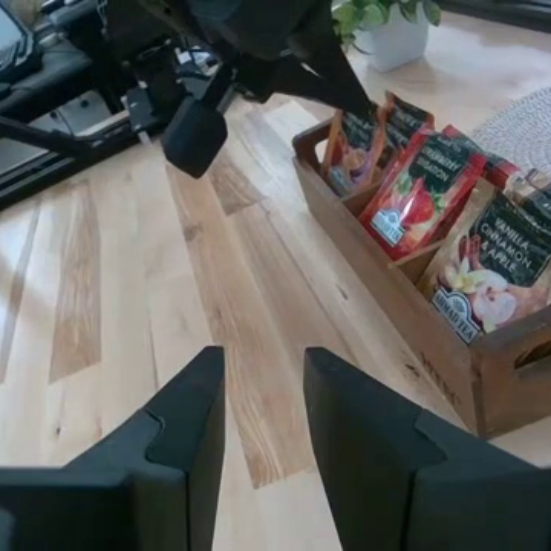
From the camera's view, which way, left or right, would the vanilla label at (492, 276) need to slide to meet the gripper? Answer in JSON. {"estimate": "left"}
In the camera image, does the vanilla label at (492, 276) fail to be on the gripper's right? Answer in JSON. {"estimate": "no"}
